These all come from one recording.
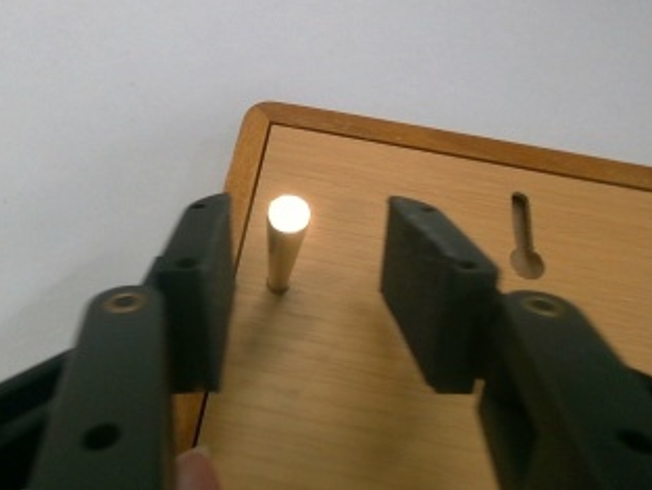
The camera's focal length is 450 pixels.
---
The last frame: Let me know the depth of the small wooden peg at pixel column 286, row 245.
7.8 centimetres
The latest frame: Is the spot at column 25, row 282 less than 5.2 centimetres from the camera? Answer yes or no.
no
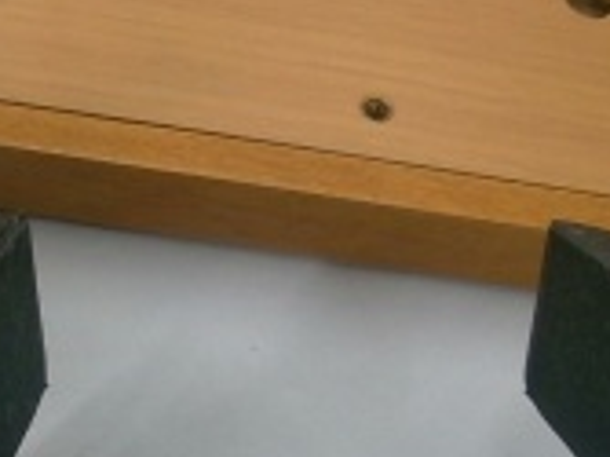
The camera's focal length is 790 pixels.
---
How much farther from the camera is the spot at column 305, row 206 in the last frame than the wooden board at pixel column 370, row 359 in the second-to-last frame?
2.8 centimetres
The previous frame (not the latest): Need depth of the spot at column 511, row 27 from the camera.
21.0 centimetres
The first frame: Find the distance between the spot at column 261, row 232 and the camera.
11.9 centimetres
